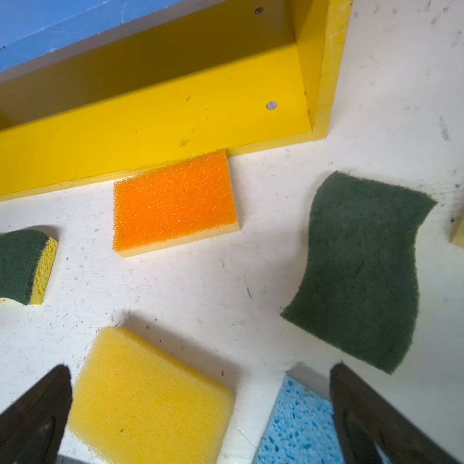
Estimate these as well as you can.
The side-to-side move that centers the gripper on the dark-green sponge at (355, 303) is 10 centimeters to the right.
In the gripper's forward direction, the gap from the tips to the dark-green sponge at (355, 303) measures 7 centimeters.
The gap from the gripper tips to the orange-topped rectangular sponge at (174, 205) is around 16 centimeters.
Projected onto the approach axis, the distance from the fingertips to the green-topped sponge at (4, 265) comes to 16 centimeters.
Measured left/right from the fingertips, the green-topped sponge at (4, 265) sits 20 centimeters to the left.
